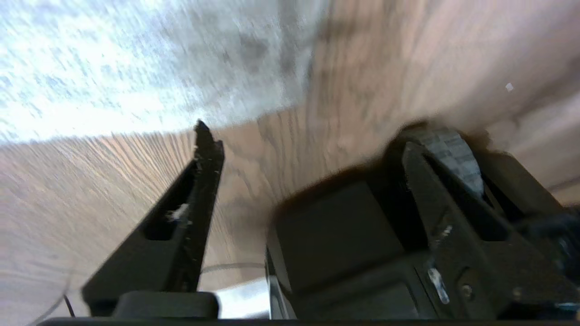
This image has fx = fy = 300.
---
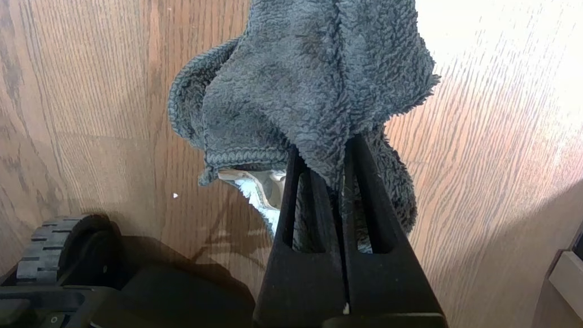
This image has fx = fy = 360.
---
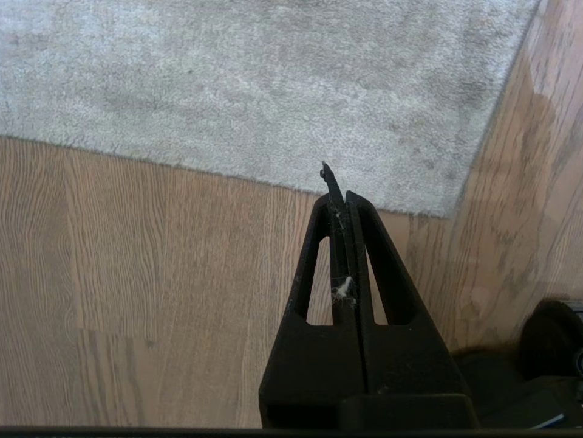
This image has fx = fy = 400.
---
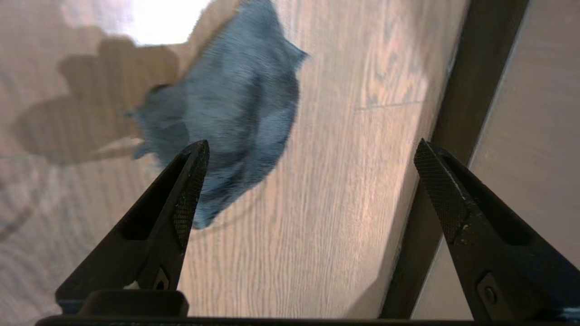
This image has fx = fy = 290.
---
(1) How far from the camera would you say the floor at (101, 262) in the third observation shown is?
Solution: roughly 55.9 cm
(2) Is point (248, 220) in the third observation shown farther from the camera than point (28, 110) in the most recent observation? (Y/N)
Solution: Y
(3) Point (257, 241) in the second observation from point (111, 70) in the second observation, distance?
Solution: roughly 31.1 cm
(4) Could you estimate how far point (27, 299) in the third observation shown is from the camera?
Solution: roughly 60.6 cm
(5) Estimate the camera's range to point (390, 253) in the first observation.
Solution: roughly 35.3 cm
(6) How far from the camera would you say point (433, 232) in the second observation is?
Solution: roughly 55.2 cm
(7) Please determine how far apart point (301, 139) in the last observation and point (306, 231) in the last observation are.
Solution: roughly 13.1 cm
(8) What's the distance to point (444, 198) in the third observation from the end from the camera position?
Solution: roughly 52.7 cm
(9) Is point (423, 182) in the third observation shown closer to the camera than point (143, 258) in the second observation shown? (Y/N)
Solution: Y
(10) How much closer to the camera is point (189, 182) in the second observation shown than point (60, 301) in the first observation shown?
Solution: 14.9 cm
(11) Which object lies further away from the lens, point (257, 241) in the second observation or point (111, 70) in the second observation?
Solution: point (257, 241) in the second observation
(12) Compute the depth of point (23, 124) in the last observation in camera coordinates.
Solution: roughly 19.5 cm
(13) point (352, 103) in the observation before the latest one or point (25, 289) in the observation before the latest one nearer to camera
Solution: point (352, 103) in the observation before the latest one
